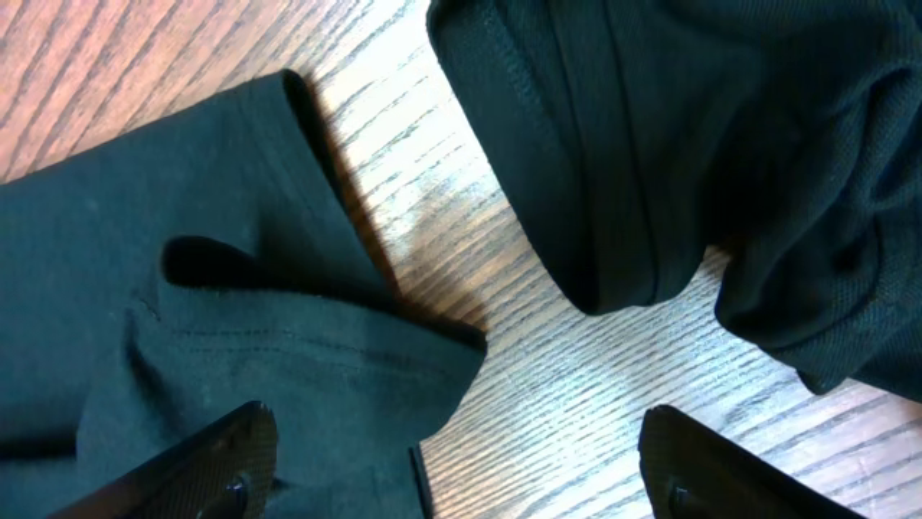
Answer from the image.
Prompt: Is the black garment located at (693, 124) leftward or rightward of the gripper?
A. right B. left
Response: A.

Prompt: How far does the black garment located at (693, 124) lie from the point of view of this shot?
A. 96.3 cm B. 12.3 cm C. 24.4 cm D. 48.5 cm
Response: B.

Prompt: Along the gripper frame's vertical axis, how far is the black garment located at (693, 124) from where the gripper points?
A. 5.2 cm down B. 5.2 cm up
Response: B.

